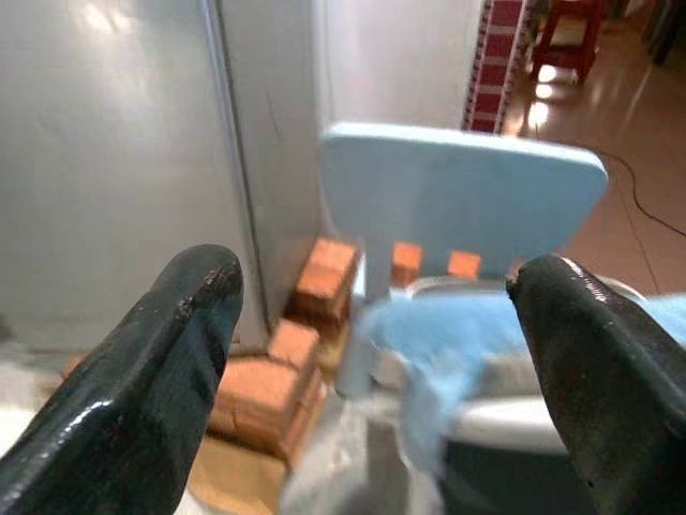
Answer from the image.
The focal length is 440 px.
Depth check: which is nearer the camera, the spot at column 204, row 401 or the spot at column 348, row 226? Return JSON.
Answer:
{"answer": "spot at column 204, row 401"}
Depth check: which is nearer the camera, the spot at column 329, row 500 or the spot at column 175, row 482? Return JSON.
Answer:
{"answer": "spot at column 175, row 482"}
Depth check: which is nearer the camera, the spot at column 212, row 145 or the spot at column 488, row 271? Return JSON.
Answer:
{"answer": "spot at column 212, row 145"}
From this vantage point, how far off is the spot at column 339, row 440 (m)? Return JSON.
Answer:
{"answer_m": 0.904}
